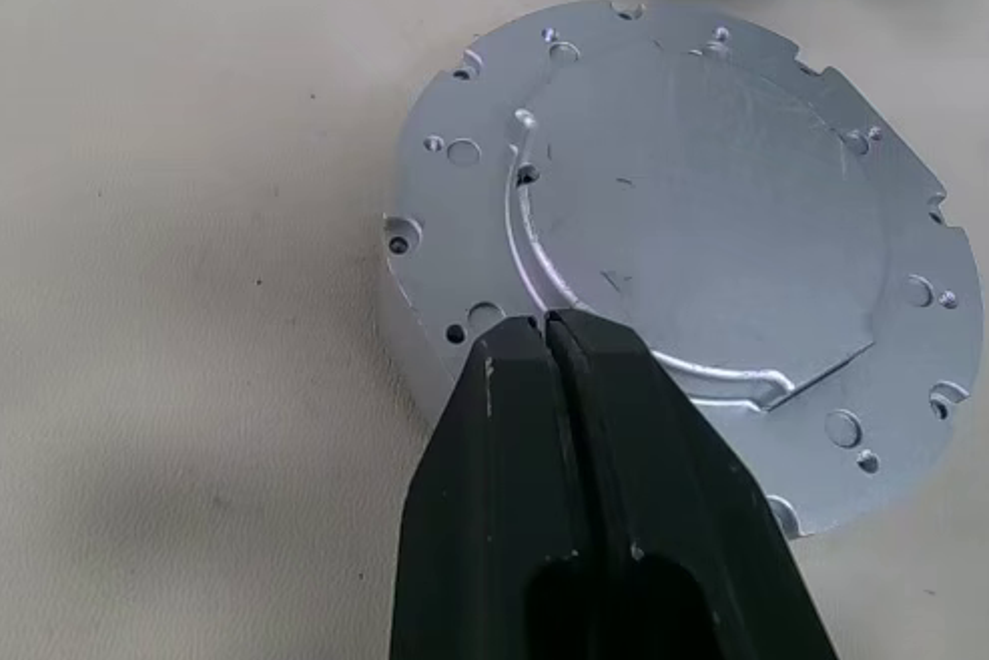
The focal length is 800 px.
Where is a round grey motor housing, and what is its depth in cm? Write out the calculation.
Location: (644, 169)
Edges: (397, 160), (980, 345)
Apparent size = √((980 - 397)² + (345 - 160)²) = 612 px
Physical size ≈ 9.4 cm
Distance from the camera = focal length · physical size / apparent size = 800 · 9.4 / 612 = 12.3 cm
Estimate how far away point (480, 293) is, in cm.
11.5
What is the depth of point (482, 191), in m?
0.123
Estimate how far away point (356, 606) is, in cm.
11.4
